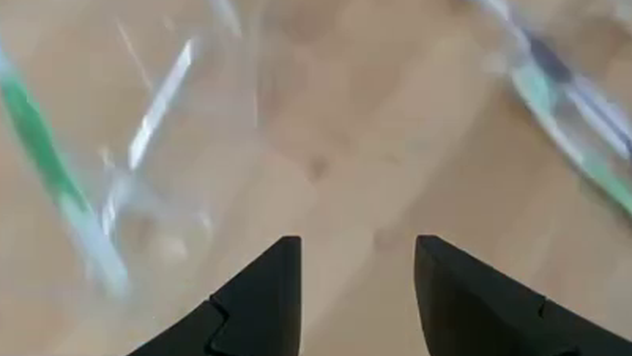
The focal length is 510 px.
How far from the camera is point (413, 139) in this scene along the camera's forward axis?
0.967 ft

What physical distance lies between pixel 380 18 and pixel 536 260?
172 mm

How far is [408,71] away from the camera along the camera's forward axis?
1.019ft

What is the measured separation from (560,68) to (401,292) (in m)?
0.166

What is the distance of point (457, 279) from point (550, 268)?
8.51 inches

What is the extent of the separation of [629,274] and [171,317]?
23.9cm

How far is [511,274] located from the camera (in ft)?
0.884

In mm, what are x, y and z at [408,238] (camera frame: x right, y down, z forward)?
(49, 32, 274)

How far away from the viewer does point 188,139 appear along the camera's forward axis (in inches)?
11.32

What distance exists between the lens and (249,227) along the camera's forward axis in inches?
10.69

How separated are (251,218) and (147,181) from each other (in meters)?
0.061

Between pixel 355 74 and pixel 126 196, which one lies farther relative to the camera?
pixel 355 74

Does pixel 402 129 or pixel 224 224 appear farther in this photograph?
pixel 402 129

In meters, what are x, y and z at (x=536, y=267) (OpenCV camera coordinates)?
(0.116, 0.047, 0.272)

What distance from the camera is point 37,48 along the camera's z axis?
30.4 centimetres

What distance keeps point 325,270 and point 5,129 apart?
0.644ft

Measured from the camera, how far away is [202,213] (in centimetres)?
27.3

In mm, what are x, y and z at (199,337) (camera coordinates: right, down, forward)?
(-15, 20, 64)

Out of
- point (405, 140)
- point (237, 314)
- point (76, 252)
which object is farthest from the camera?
point (405, 140)

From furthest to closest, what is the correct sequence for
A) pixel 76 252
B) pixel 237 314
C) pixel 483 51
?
pixel 483 51, pixel 76 252, pixel 237 314

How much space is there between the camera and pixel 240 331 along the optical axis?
2.60 inches

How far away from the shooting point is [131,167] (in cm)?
28.0

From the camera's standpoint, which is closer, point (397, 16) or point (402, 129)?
point (402, 129)
